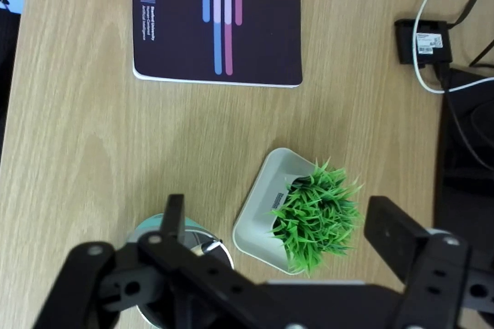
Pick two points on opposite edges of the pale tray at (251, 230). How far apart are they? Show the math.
Actual size ≈ 14.3 cm
Opposite edges: (264, 262), (282, 147)
Size in the image = √((282 − 264)² + (262 − 147)²) = 116 px
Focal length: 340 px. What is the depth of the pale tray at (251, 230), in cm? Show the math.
Depth = focal length × actual size ÷ size in the image = 340 × 14.3 ÷ 116 = 41.9 cm
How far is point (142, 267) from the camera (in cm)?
11.1
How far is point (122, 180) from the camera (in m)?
0.363
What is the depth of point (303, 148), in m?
0.431
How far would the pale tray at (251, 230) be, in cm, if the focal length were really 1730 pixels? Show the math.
Depth = focal length × actual size ÷ size in the image = 1730 × 14.3 ÷ 116 = 213.3 cm
